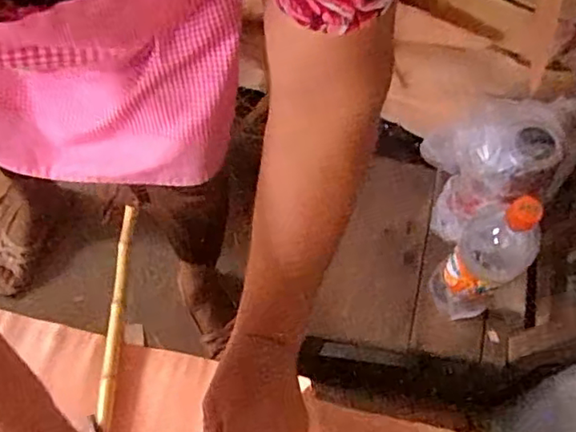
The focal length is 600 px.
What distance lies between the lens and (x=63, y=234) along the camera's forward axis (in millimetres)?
1188

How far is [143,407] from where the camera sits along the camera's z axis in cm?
64.3

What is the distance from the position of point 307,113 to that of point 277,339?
6.26 inches

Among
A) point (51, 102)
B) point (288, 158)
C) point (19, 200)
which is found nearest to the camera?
point (288, 158)

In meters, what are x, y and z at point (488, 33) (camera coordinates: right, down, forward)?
(0.275, -0.252, 0.864)

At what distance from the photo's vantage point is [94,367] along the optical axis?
0.651 m

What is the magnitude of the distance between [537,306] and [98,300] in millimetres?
805

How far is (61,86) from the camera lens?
2.352 feet

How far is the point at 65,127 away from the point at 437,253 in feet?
1.748

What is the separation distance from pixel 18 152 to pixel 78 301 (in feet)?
1.668

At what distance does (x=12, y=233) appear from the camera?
115.8 centimetres

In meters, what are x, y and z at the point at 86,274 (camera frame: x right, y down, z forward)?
(-0.405, 0.118, 1.190)

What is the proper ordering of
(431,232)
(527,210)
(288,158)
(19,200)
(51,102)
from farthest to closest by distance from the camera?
(19,200) → (431,232) → (51,102) → (527,210) → (288,158)

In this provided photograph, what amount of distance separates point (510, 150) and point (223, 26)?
35.5 cm

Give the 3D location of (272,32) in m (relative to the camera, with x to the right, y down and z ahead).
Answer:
(-0.011, -0.121, 0.406)

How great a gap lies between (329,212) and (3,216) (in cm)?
94.0

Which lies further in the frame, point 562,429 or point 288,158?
point 562,429

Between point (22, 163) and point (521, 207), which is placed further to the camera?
point (22, 163)

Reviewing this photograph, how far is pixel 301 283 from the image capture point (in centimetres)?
43.4

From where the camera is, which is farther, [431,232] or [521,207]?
[431,232]

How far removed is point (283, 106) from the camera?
421mm

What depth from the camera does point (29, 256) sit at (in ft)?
3.796

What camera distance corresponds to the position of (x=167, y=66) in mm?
618
